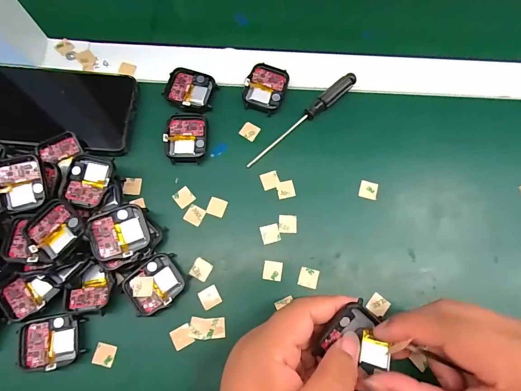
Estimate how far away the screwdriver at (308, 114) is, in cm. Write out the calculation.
Edge pixels: (248, 168), (355, 74)
Physical size across the view ≈ 13.1 cm
Size in pixels = √((355 − 248)² + (168 − 74)²) = 142 px
Focal length ≈ 330 px
Distance = focal length × physical size ÷ size in pixels = 330 × 13.1 ÷ 142 = 30.4 cm
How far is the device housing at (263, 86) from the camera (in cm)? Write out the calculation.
Edge pixels: (272, 66), (257, 110)
Physical size across the view ≈ 4.4 cm
Size in pixels = √((272 − 257)² + (110 − 66)²) = 46 px
Distance = focal length × physical size ÷ size in pixels = 330 × 4.4 ÷ 46 = 31.6 cm
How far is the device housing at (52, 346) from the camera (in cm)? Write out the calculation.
Edge pixels: (18, 342), (79, 342)
Physical size across the view ≈ 4.6 cm
Size in pixels = 79 − 18 = 61 px
Distance = focal length × physical size ÷ size in pixels = 330 × 4.6 ÷ 61 = 24.9 cm
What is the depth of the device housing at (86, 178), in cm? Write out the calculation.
Edge pixels: (97, 156), (77, 206)
Physical size across the view ≈ 4.4 cm
Size in pixels = √((97 − 77)² + (206 − 156)²) = 54 px
Distance = focal length × physical size ÷ size in pixels = 330 × 4.4 ÷ 54 = 26.9 cm
